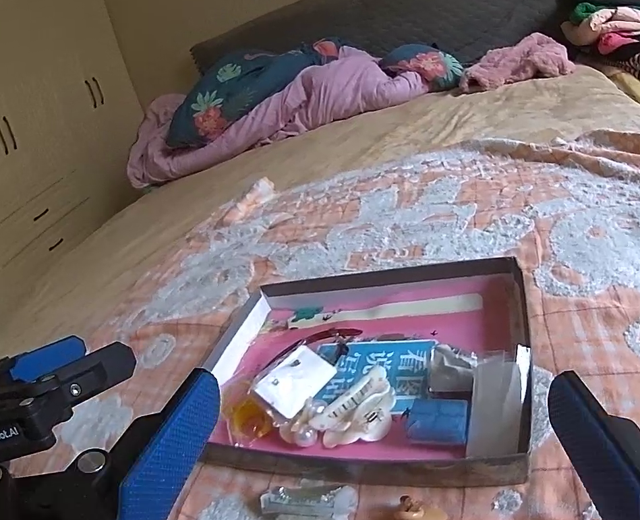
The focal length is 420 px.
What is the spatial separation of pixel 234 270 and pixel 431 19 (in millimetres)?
1712

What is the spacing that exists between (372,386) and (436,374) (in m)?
0.051

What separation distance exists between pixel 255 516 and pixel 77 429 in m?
0.314

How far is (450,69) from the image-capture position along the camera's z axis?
1.396 m

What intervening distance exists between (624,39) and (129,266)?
175.3 cm

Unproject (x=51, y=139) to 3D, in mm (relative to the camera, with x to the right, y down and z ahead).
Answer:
(-1698, -724, 2103)

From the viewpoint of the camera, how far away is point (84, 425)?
0.442 m

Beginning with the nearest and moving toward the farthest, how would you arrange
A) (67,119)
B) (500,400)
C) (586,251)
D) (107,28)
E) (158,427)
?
1. (158,427)
2. (500,400)
3. (586,251)
4. (67,119)
5. (107,28)

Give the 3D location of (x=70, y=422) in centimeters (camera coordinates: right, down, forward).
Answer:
(-34.7, 21.4, 45.7)

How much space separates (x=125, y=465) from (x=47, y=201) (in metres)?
2.613

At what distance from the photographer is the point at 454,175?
0.692 metres

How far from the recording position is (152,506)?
7.4cm

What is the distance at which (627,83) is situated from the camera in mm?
1068

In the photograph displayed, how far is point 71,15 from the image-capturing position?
2.130 metres

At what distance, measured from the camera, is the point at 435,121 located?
108.0 cm

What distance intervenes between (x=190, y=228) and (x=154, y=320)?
41.1 cm

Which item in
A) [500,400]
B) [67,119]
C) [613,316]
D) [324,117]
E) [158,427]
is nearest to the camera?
[158,427]

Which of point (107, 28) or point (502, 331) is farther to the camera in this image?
point (107, 28)

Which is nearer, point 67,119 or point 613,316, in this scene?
point 613,316

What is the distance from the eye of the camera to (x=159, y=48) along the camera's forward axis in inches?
98.05

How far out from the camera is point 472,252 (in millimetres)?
468

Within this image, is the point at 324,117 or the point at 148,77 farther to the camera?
the point at 148,77

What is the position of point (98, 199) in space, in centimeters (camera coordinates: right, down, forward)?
(-147.4, -38.9, 242.9)
